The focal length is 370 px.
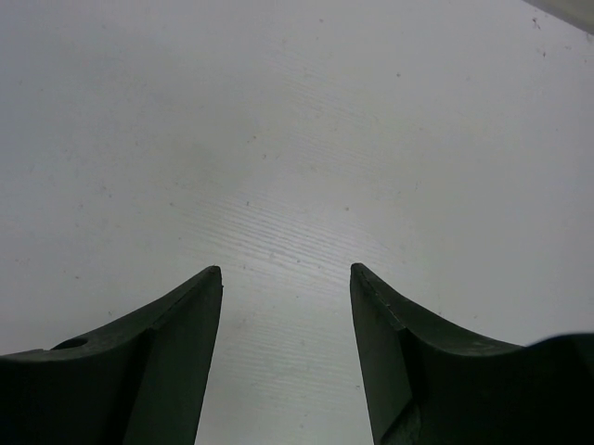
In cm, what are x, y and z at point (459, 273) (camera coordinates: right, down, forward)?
(15.0, 4.5, 34.1)

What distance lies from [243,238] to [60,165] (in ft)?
0.484

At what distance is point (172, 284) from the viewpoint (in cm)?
27.7

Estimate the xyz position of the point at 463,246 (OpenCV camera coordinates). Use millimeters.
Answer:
(157, 20, 348)

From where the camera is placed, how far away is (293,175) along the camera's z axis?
0.318 m

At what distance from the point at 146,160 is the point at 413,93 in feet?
0.859

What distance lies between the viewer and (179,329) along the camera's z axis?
9.5cm

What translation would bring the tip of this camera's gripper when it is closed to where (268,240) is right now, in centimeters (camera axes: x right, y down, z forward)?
(-2.0, -0.7, 15.2)

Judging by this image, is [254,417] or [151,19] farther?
[151,19]

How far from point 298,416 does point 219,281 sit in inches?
7.39

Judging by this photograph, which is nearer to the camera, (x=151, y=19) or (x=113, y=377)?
(x=113, y=377)

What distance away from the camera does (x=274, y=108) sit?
326mm

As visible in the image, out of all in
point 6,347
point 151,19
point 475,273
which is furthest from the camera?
point 475,273

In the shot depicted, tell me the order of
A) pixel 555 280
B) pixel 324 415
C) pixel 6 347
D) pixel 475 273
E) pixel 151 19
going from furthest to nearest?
pixel 555 280 > pixel 475 273 > pixel 151 19 > pixel 324 415 > pixel 6 347

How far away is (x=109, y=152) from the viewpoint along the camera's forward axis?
284mm

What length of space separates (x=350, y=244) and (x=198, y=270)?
0.423ft

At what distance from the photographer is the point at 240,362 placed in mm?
278

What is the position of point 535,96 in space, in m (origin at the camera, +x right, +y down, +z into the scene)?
(0.268, -0.145, 0.410)

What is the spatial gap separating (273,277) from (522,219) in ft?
0.870

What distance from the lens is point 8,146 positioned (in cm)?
26.6

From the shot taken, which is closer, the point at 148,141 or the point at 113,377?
the point at 113,377

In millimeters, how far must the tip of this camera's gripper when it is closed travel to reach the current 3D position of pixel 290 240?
157

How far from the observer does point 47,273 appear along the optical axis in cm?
25.7

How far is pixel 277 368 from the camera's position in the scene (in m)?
0.284

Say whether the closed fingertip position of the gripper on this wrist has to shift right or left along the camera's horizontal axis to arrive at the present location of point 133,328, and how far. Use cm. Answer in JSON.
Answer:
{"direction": "left", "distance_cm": 3.3}

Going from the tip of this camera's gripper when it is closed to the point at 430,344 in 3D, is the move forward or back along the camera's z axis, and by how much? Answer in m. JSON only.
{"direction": "back", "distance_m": 0.083}

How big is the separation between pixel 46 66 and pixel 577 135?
1.750 ft
